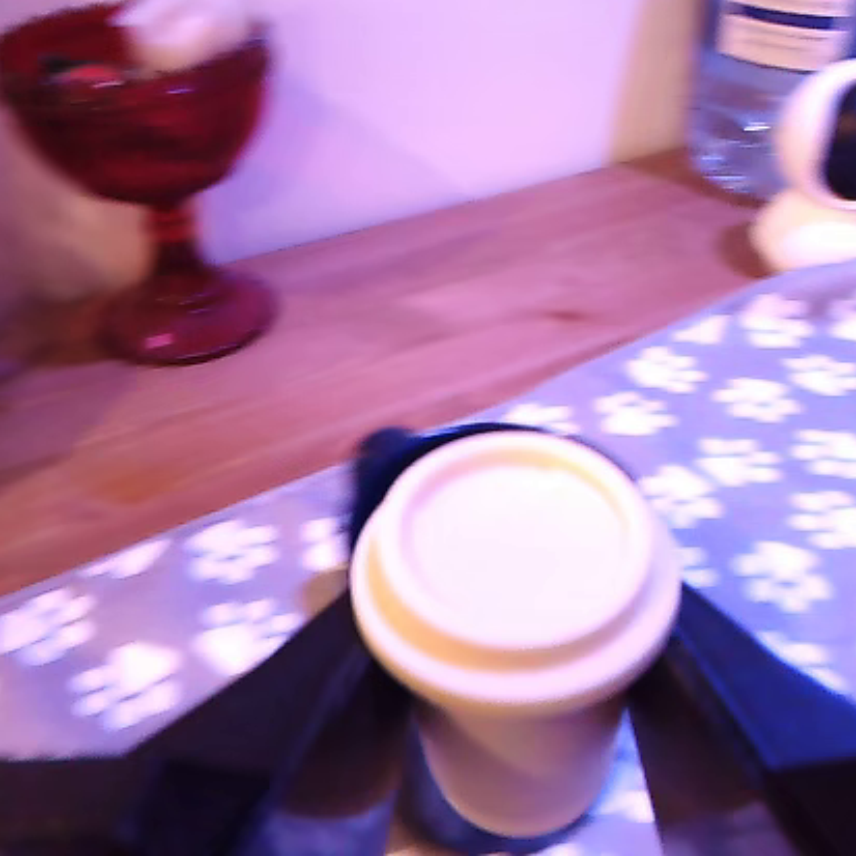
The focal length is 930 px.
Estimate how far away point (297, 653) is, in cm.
9.6
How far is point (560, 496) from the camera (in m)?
0.108
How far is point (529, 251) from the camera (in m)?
0.569
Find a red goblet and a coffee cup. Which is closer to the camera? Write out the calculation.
Red goblet: pixel (144, 139), depth ≈ 41.3 cm
Coffee cup: pixel (517, 577), depth ≈ 9.8 cm
Compare the depths: 9.8 < 41.3
Closer to the camera: coffee cup
